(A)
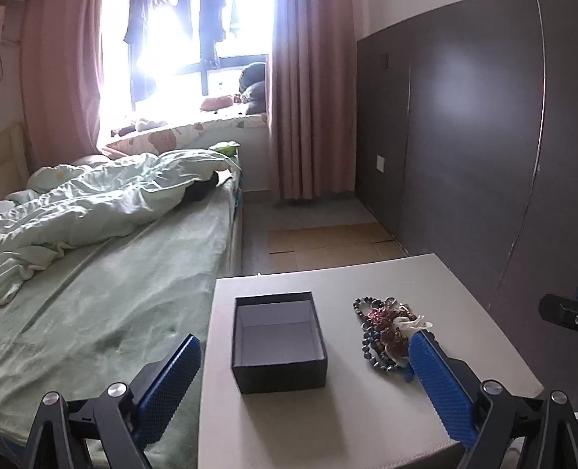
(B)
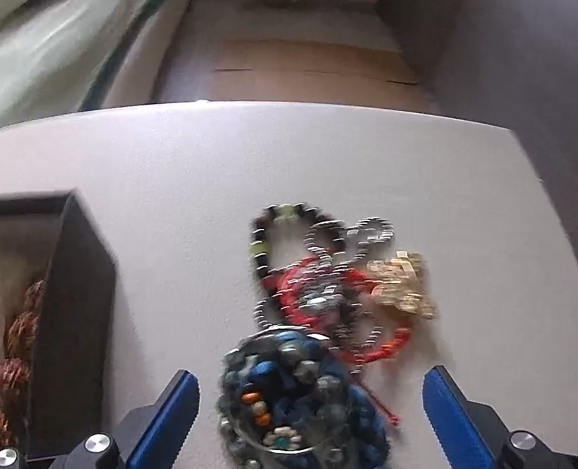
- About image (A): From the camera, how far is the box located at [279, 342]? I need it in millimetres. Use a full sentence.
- Judging by eye, the box located at [279, 342] is 344 mm from the camera.
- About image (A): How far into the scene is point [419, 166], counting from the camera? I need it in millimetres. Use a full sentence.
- Seen from the camera, point [419, 166] lies at a depth of 1098 mm.
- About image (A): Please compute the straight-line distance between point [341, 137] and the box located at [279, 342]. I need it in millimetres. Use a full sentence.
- The actual distance between point [341, 137] and the box located at [279, 342] is close to 1643 mm.
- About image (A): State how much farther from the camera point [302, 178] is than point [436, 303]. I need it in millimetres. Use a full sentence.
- The front-to-back separation from point [436, 303] back to point [302, 178] is 1421 mm.
